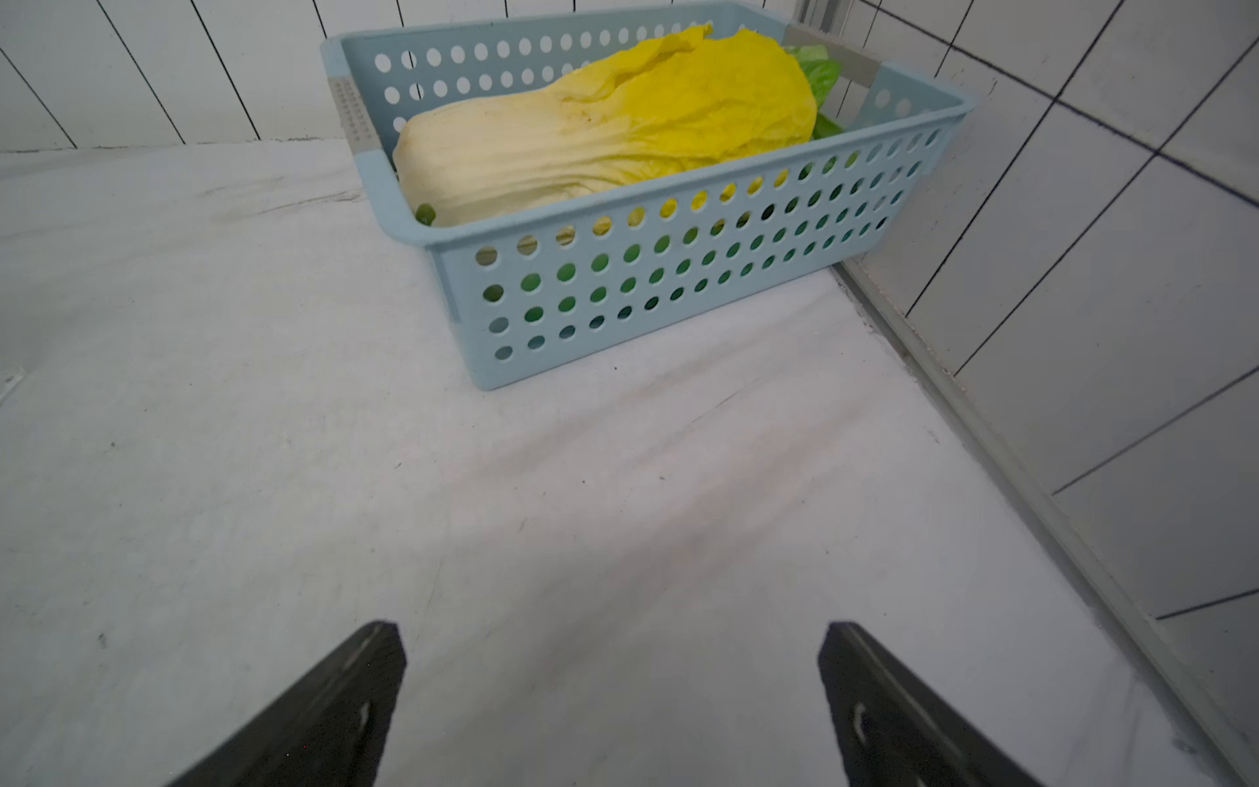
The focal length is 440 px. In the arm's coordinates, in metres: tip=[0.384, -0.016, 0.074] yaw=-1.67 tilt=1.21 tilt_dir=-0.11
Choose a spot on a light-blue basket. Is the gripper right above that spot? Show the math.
Light-blue basket: pixel (553, 290)
Going straight down, the gripper lands at: (607, 703)
Gap right in the image ~ -0.026 m
Gap up in the image ~ 0.124 m
Image right, in the arm's axes = (cos(yaw), sin(yaw)) = (cos(-1.67), sin(-1.67)) = (-0.099, -0.995)
Image up, in the arm's axes = (-sin(yaw), cos(yaw)) = (0.995, -0.099)
Move = gap right * image right + gap up * image up = -0.026 * (-0.099, -0.995) + 0.124 * (0.995, -0.099) = (0.126, 0.014) m
Target = tip + move = (0.384, -0.016) + (0.126, 0.014) = (0.510, -0.002) m
Distance to move = sqrt(0.126**2 + 0.014**2) = 0.127 m
Lined up (within 0.02 m)? 0.127 >= 0.02, so no
